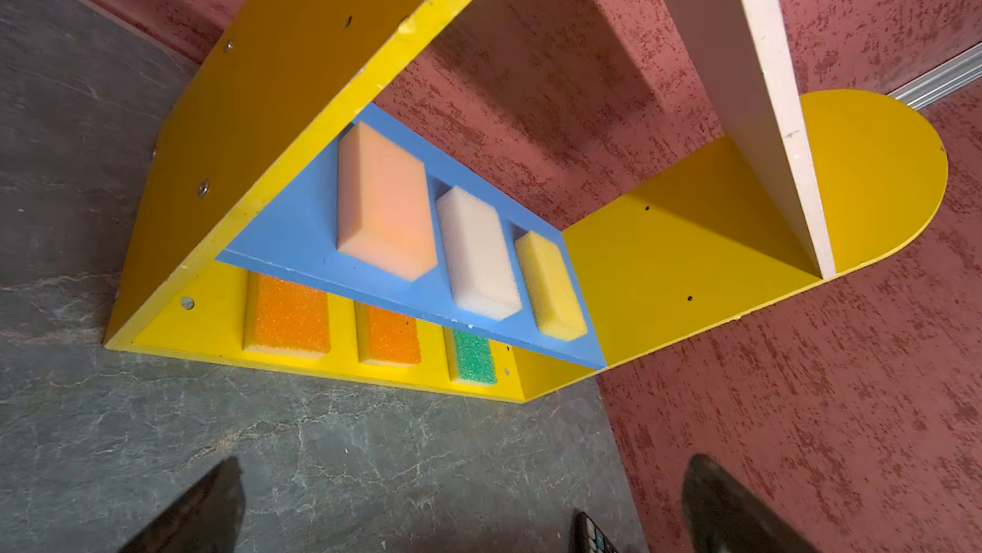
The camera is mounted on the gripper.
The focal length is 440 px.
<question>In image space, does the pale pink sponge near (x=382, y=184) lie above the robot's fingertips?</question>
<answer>yes</answer>
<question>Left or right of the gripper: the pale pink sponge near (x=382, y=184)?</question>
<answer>left</answer>
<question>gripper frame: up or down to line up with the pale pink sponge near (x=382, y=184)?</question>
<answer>down</answer>
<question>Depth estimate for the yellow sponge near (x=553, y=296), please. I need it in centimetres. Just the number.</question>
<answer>48.2</answer>
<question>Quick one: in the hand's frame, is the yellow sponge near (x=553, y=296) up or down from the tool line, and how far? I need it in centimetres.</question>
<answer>down: 18.9</answer>
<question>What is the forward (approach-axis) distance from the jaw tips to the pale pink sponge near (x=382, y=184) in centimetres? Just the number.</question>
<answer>24.7</answer>
